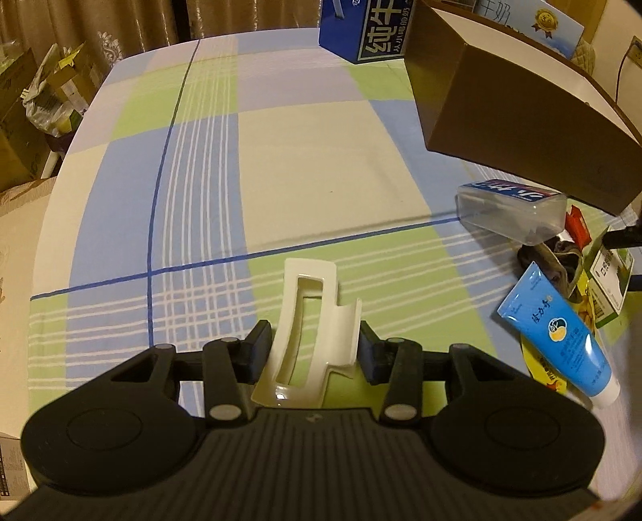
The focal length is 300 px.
farther from camera: the spot at pixel 126,196 than the spot at pixel 566,324? Yes or no? yes
Hey, which is nearer the camera, the spot at pixel 393,374 or the blue tube near 558,333? Answer in a sentence. It looks like the spot at pixel 393,374 is nearer.
Assess if the spot at pixel 68,151 is at a larger distance from the camera than the spot at pixel 196,81. Yes or no? no
Of the spot at pixel 445,376 and the spot at pixel 192,249, which one is farther from the camera? Answer in a sentence. The farther one is the spot at pixel 192,249.
What's the distance between the spot at pixel 445,376 and the blue tube near 558,333? Tell me briefly. Close to 145 mm.
How far is it from the spot at pixel 126,196 over to the spot at pixel 68,151? Tell me briefly. Straight line: 148 mm.
How far from the spot at pixel 566,324 is the spot at pixel 196,81? Tell me briefly. About 463 mm.
